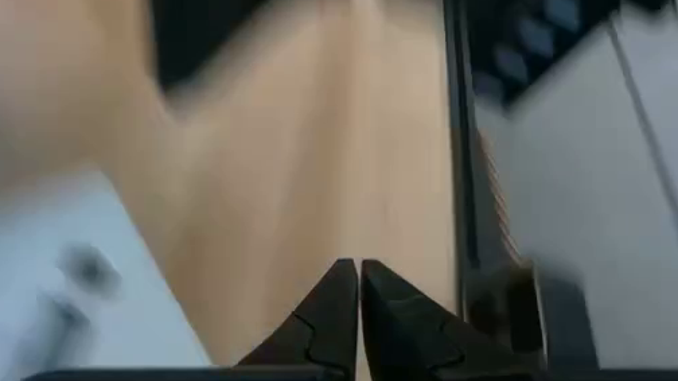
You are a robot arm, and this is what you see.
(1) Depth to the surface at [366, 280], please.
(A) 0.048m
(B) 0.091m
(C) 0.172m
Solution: B
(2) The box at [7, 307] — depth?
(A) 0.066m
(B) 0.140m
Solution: B
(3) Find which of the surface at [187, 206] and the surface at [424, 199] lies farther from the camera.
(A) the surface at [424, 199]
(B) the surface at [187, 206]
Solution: A
